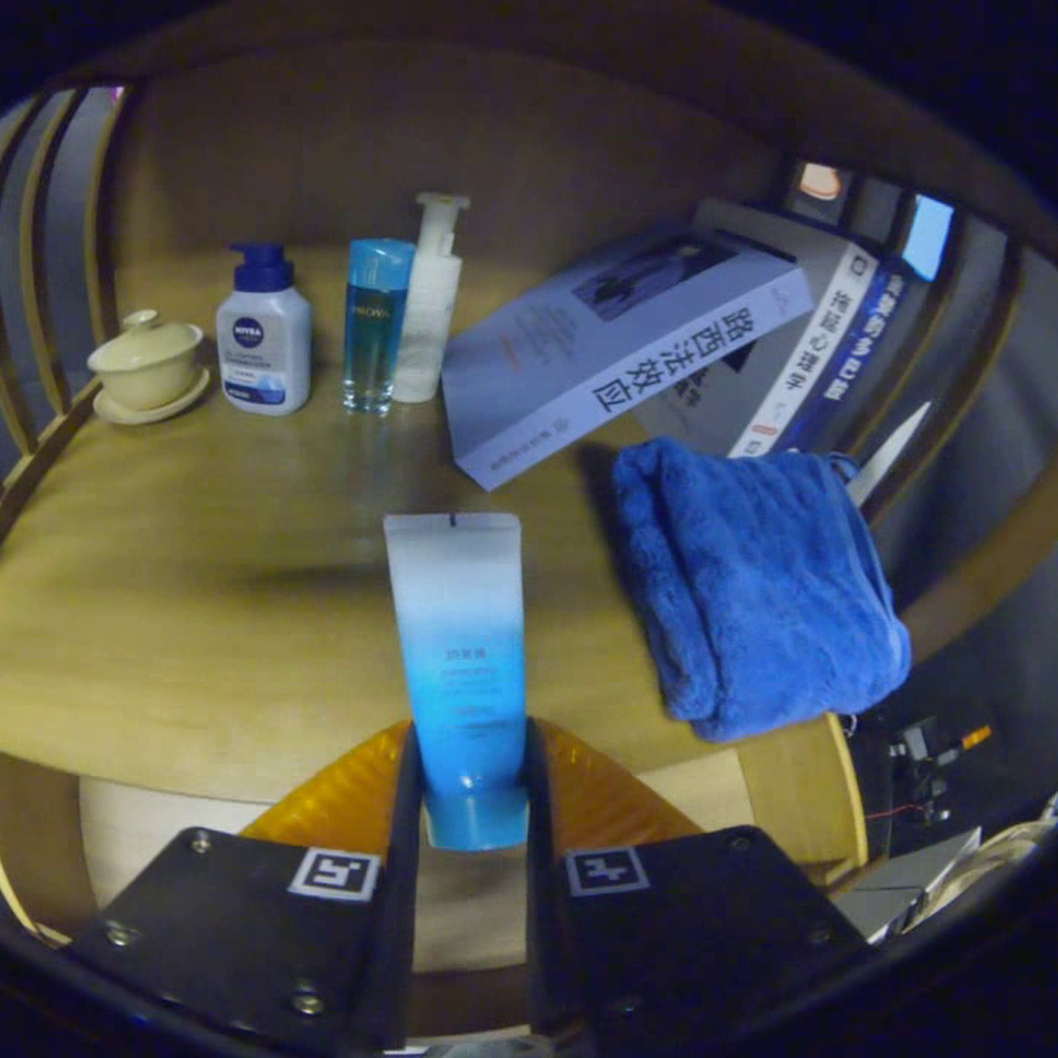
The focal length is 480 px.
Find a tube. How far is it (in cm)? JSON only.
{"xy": [457, 647], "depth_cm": 12.0}
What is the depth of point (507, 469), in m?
0.276
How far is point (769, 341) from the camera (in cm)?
23.5
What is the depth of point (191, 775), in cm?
14.3
